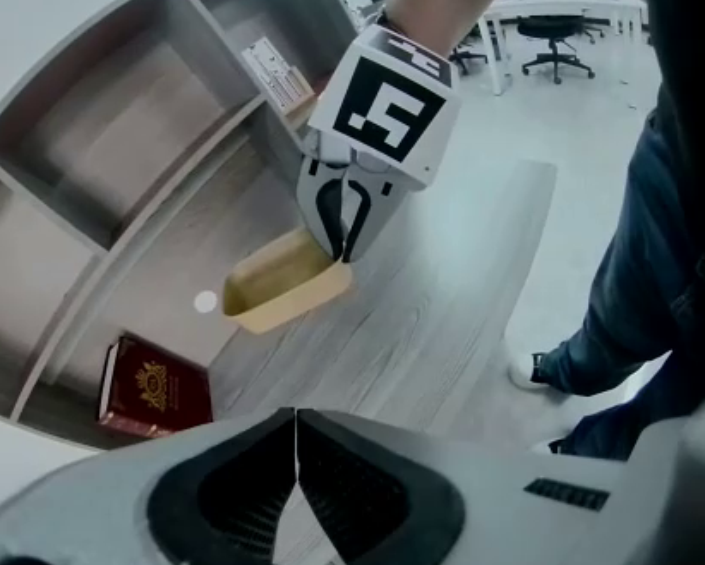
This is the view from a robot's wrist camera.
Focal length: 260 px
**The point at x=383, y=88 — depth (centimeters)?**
12.3

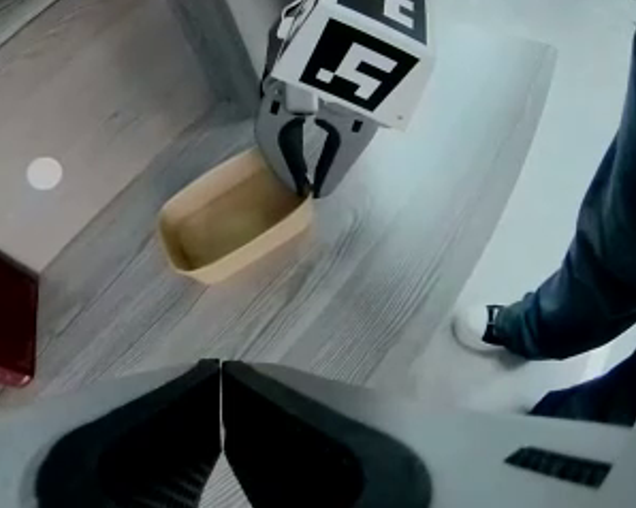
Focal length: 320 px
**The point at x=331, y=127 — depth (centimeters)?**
24.5

